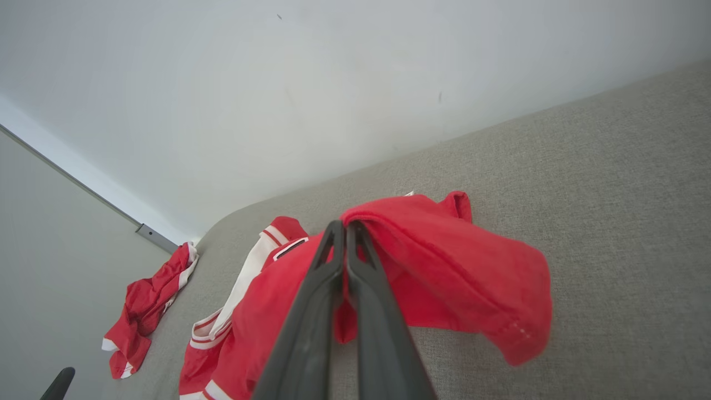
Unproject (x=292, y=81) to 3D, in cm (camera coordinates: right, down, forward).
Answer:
(-11.8, -21.4, 50.5)

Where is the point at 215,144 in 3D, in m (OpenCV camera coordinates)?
(-0.352, -0.133, 0.679)

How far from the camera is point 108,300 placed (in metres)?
0.852

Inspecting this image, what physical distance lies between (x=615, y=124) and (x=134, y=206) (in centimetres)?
128.9

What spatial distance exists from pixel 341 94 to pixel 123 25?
0.443 m

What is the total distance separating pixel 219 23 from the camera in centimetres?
45.8

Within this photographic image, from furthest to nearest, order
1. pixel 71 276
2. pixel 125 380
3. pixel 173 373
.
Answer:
pixel 71 276 > pixel 125 380 > pixel 173 373

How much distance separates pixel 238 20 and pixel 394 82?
0.918 feet

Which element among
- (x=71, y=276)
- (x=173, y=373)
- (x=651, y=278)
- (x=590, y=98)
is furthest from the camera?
(x=71, y=276)

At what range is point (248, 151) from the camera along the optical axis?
2.194 feet

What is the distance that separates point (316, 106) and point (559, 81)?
40.0 centimetres

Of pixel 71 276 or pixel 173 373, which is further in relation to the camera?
pixel 71 276

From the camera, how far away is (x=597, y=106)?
26.8cm

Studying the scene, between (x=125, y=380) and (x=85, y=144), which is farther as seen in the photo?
(x=85, y=144)

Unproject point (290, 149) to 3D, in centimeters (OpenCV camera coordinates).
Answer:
(-15.1, -11.1, 62.9)

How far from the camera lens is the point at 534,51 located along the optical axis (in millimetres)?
381

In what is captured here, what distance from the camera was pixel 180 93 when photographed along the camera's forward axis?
23.10 inches

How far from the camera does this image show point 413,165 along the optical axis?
1.126 feet

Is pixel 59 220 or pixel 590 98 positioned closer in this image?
pixel 590 98

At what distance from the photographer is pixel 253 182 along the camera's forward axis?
75.0 centimetres

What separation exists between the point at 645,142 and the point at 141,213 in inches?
51.06

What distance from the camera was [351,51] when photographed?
44.1 cm

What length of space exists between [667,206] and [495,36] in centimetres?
31.3
